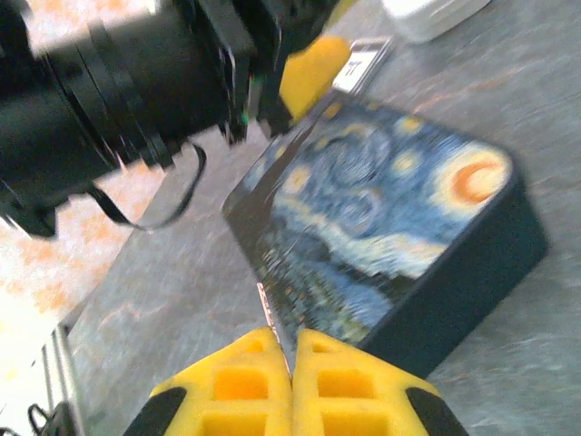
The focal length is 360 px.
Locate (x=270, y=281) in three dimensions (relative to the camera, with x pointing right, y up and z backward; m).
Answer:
(-0.014, -0.037, -0.202)

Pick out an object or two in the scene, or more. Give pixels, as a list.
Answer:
- key (265, 301)

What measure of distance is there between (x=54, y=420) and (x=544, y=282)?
546 millimetres

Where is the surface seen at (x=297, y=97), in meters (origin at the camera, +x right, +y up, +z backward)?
(0.002, 0.072, -0.218)

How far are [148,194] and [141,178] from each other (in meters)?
0.034

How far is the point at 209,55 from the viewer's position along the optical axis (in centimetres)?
14.6

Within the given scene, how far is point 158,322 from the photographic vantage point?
407mm

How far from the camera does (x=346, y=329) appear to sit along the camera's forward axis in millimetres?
155

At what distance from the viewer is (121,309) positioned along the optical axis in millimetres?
490

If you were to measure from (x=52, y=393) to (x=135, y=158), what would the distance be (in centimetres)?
53.3

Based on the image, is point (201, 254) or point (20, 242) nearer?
point (201, 254)

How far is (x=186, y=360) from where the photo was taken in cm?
34.1

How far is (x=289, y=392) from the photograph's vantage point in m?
0.063

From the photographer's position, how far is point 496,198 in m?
0.139

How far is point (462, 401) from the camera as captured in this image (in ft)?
0.582

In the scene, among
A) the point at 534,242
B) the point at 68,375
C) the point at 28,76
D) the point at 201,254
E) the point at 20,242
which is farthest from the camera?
the point at 20,242

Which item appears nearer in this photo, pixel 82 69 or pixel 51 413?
pixel 82 69

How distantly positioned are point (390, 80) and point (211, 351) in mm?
304
